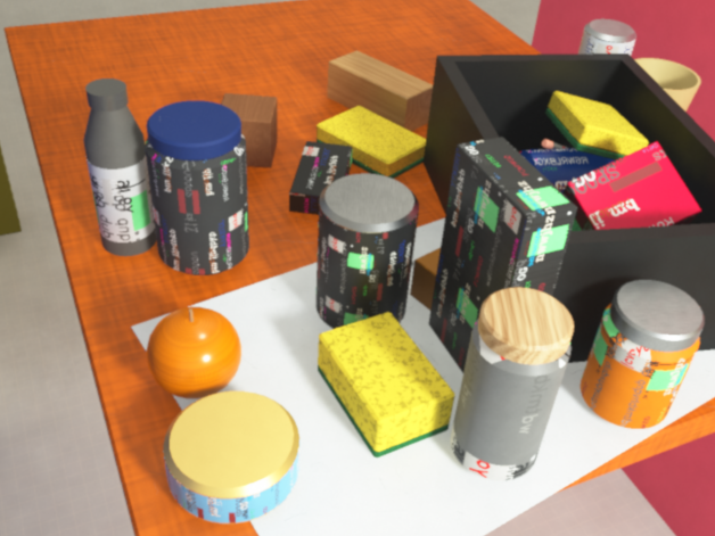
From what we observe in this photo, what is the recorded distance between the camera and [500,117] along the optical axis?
0.809 metres

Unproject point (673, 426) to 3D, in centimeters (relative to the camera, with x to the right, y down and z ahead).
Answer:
(23.2, 11.6, 58.1)

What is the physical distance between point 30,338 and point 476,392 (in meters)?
1.331

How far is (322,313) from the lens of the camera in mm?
636

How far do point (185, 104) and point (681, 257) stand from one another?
399mm

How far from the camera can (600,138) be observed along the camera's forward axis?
0.706 m

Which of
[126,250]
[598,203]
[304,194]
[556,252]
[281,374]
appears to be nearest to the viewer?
[556,252]

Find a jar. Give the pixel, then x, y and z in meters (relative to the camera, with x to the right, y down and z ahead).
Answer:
(510,382), at (0.090, 0.068, 0.469)

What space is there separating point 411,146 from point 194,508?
1.501 feet

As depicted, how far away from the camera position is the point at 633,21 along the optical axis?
1.176m

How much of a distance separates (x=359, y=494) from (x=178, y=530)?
0.115m

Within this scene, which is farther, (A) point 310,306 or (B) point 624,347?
(A) point 310,306

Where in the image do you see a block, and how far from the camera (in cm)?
[379, 90], 88.1 cm

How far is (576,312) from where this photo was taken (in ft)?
1.933

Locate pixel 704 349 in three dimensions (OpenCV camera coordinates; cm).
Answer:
(28.2, 6.7, 64.4)

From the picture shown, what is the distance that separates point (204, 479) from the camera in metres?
0.481

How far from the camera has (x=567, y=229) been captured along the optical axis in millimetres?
502

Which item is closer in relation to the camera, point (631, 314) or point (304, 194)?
point (631, 314)

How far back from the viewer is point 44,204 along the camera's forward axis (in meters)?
1.960

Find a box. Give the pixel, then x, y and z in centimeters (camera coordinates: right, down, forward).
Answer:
(494, 237), at (9.0, -2.0, 52.2)
